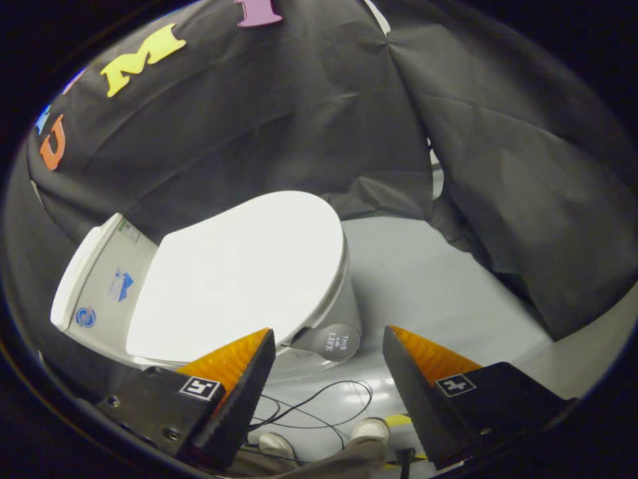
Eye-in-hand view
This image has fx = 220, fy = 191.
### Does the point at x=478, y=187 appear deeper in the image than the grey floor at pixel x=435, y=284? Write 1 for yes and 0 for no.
0

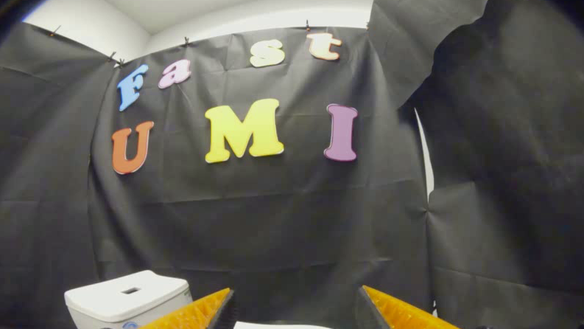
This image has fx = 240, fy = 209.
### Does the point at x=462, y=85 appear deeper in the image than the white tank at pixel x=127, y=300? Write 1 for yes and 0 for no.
1

